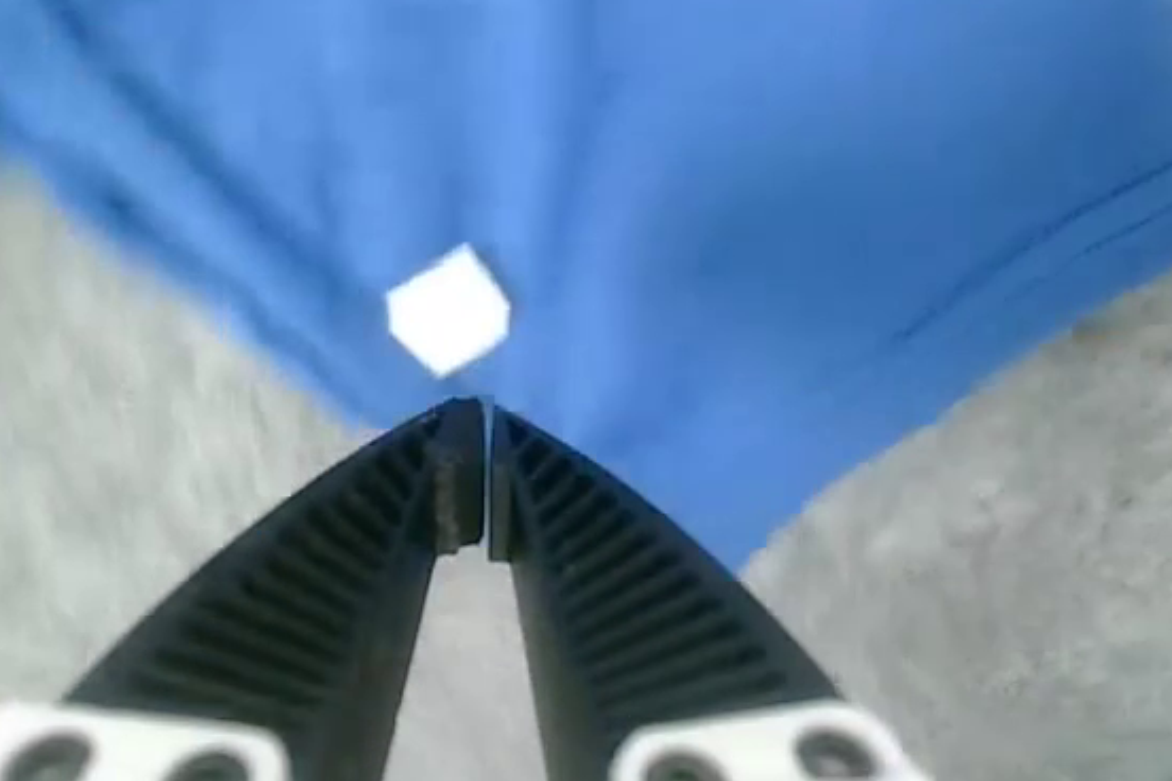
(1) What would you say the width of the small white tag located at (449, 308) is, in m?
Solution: Looks like 0.021 meters.
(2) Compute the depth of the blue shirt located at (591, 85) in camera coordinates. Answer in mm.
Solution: Somewhere near 159 millimeters.
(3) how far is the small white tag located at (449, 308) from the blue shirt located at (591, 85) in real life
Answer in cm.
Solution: Close to 4.7 centimeters.
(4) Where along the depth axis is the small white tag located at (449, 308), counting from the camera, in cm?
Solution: About 17.3 centimeters.
